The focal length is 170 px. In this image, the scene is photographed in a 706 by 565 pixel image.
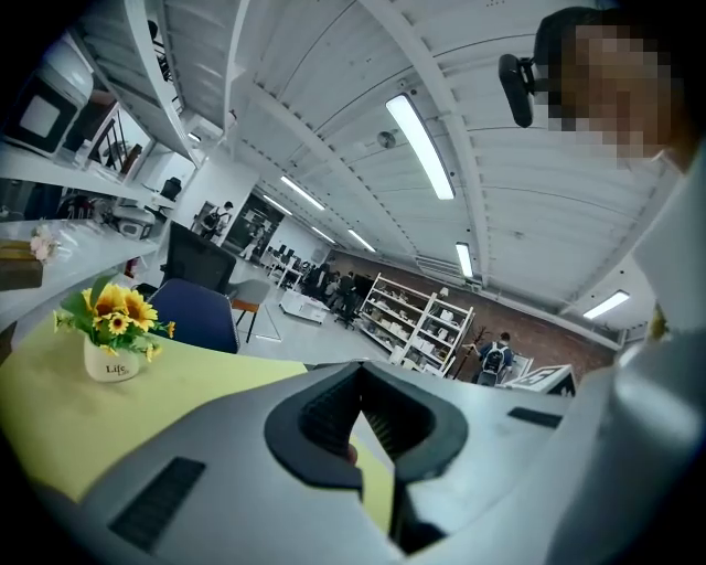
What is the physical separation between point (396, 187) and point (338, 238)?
265.4 centimetres

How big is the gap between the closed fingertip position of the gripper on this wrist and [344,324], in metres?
4.81

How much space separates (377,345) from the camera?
4.40 metres

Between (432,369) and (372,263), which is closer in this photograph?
(432,369)

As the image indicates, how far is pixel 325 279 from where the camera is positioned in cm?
449.0

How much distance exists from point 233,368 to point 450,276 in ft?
15.18

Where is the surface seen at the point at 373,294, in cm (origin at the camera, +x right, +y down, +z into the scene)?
(54.4, 42.6, 493.0)

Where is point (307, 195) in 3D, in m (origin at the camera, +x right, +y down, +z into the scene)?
(-1.111, -1.949, 3.545)

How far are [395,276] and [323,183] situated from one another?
319.0cm

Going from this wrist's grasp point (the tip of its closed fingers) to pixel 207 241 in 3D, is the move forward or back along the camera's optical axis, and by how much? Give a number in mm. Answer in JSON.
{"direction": "forward", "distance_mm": 638}

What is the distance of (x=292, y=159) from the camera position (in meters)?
3.01

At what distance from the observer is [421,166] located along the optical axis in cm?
185.9

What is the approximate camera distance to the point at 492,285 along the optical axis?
3.51m

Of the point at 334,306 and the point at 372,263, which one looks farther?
the point at 372,263

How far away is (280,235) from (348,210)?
2082 mm

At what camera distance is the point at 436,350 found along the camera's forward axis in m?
3.60

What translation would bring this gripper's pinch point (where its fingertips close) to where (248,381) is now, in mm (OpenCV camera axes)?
(-308, 233, 270)

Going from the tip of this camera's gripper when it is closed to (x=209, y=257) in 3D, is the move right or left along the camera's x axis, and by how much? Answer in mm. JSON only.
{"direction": "left", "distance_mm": 856}

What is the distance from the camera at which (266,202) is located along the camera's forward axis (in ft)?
14.82

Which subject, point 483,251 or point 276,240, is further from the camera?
point 276,240

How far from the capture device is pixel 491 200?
1.67 meters

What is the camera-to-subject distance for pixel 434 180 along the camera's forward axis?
152.0 cm

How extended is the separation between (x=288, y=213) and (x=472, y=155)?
4718 millimetres

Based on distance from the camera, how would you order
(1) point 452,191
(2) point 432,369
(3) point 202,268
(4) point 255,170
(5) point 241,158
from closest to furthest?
(3) point 202,268, (1) point 452,191, (2) point 432,369, (5) point 241,158, (4) point 255,170

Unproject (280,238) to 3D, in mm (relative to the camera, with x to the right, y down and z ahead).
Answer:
(-2160, -1191, 4530)

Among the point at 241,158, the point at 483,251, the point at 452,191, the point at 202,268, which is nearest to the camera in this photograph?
the point at 202,268

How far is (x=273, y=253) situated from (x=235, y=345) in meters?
4.30
